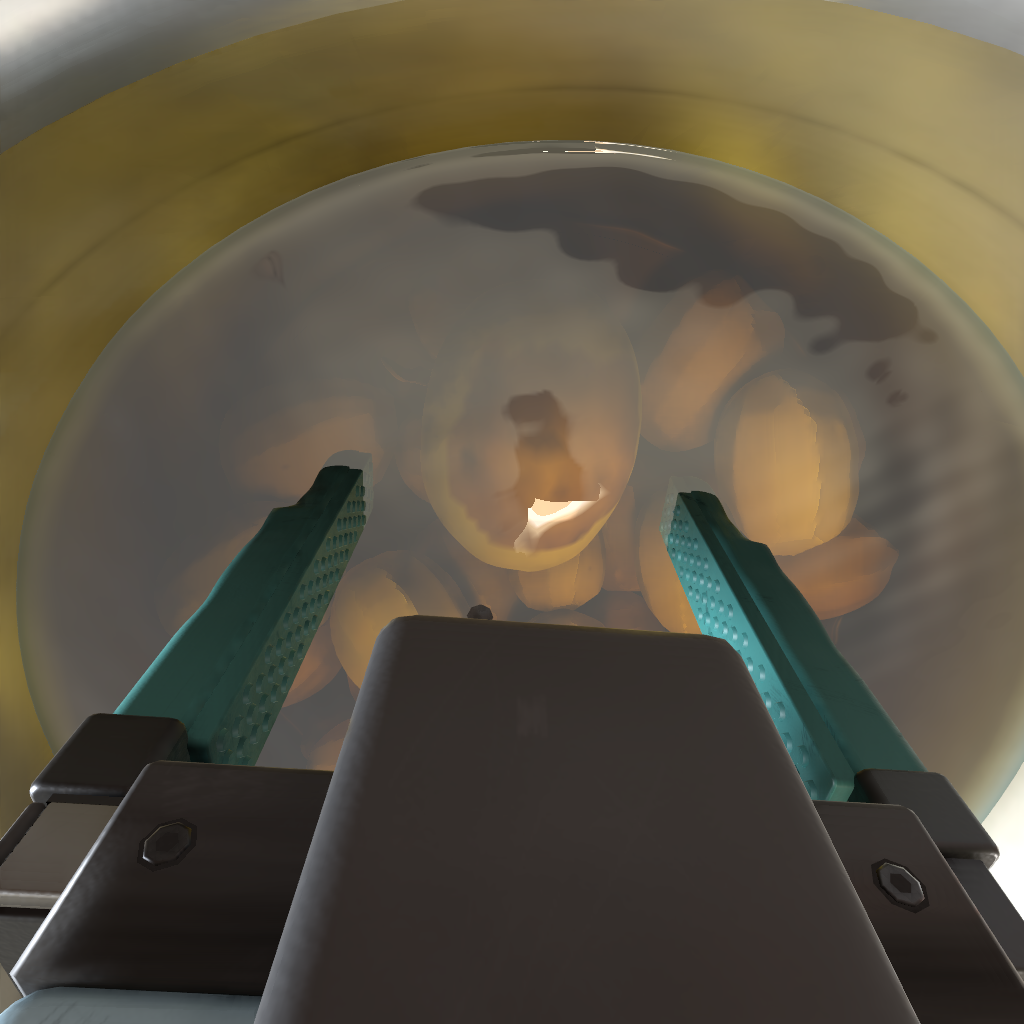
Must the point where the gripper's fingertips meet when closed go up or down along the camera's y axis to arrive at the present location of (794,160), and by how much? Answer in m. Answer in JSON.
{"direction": "up", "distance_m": 0.059}

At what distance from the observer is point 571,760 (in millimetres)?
38

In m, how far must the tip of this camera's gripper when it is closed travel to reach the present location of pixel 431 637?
0.122

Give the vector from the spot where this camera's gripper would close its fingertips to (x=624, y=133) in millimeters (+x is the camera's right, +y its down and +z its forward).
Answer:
(20, -67, -53)

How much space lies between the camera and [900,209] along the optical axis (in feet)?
0.376

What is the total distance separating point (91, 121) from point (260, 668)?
73 millimetres

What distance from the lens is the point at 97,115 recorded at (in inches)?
2.57

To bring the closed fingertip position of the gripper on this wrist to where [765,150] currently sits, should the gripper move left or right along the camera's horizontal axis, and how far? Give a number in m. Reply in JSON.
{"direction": "right", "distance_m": 0.045}

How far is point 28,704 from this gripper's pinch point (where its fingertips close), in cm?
15.9

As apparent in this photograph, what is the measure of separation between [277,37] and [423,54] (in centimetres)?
1.9

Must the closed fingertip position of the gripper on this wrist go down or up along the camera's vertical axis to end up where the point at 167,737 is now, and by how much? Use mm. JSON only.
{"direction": "down", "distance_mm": 35}

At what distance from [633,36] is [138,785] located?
100 millimetres

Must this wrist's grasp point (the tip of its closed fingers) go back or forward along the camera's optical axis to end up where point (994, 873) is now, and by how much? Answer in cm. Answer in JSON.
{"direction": "forward", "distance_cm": 2.2}

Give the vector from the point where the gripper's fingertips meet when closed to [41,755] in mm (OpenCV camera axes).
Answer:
(-145, 81, 11)

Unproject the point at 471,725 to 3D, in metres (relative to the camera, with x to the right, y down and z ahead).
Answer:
(-0.003, 0.015, 0.040)

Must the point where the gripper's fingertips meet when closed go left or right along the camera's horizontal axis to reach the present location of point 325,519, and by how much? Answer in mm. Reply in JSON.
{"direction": "left", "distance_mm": 42}

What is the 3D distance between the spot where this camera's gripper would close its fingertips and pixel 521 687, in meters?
0.126

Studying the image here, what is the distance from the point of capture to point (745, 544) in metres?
0.130

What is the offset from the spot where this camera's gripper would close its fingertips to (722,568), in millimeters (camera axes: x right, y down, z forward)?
(41, 19, -46)

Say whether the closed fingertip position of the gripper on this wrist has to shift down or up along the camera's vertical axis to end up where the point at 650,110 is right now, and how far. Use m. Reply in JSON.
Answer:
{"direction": "up", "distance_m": 0.061}
